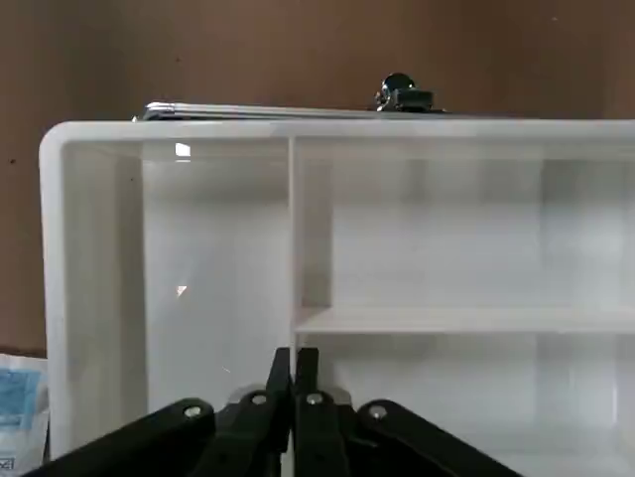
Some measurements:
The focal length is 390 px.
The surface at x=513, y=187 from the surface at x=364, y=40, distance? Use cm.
18.0 centimetres
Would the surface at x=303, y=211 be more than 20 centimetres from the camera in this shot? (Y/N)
N
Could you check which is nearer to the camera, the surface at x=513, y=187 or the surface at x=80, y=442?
the surface at x=80, y=442
